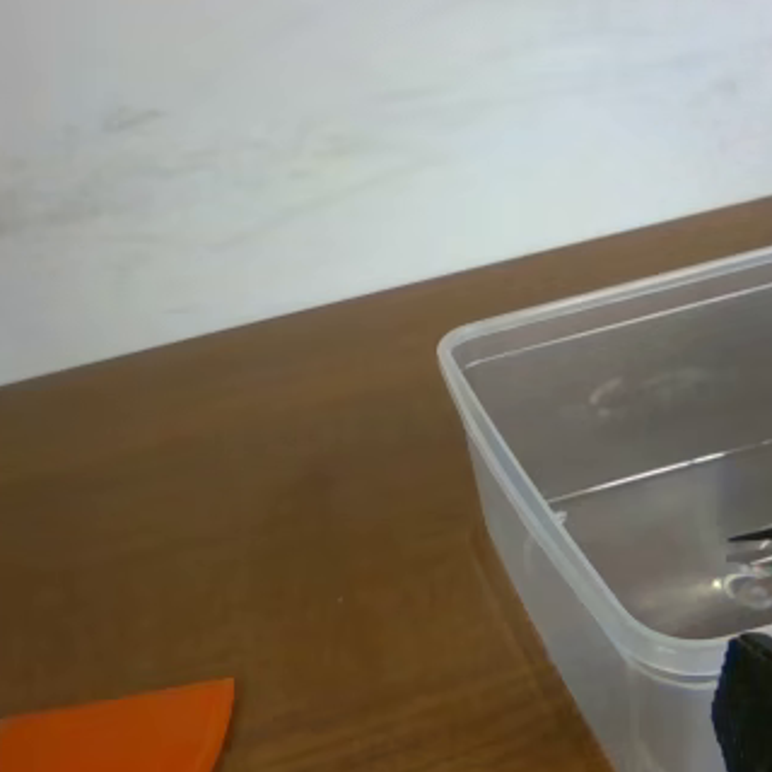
Prompt: Which way is the orange scraper from the fingertips, left or right, and how far in millimetres?
Response: 81 left

Prompt: How far should I advance the hand so its fingertips are level with the orange scraper in millimetres? Digits only.
Response: 132

